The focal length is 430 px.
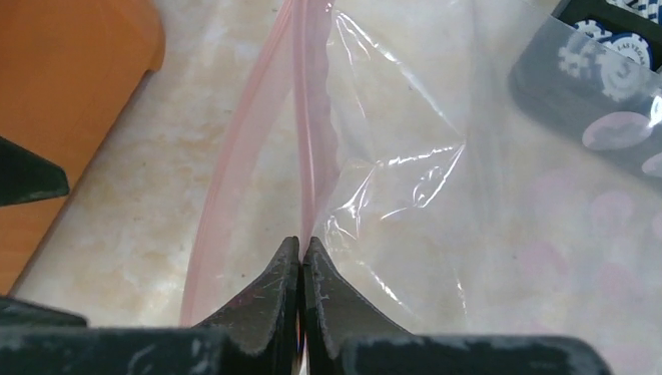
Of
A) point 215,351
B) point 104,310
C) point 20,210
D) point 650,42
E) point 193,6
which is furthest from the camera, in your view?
point 193,6

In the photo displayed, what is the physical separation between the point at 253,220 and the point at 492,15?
0.776 feet

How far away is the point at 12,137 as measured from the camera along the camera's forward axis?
250 mm

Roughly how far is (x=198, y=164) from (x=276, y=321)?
28.0 cm

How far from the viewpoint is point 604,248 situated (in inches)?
11.40

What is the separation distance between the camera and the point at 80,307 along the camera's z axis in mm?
331

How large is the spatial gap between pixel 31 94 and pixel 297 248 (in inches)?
8.43

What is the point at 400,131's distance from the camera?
1.056 ft

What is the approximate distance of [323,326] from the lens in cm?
7.6

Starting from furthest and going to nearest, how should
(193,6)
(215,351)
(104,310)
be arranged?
(193,6) > (104,310) > (215,351)

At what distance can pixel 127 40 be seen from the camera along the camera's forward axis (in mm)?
300

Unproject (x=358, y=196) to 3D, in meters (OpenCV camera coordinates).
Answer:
(0.019, 0.006, 0.317)

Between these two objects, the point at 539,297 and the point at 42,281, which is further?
the point at 42,281

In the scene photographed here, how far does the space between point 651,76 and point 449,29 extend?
0.136 metres

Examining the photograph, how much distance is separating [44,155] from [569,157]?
35.7cm

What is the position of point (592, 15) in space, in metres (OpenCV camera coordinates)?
(0.159, -0.105, 0.267)

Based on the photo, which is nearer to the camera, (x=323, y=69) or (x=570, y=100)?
(x=570, y=100)

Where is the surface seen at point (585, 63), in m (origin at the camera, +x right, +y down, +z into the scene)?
(0.152, -0.074, 0.263)

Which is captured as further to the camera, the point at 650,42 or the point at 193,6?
the point at 193,6

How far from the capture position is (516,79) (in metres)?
0.308

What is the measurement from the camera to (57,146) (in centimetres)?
28.9

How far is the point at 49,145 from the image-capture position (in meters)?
0.281
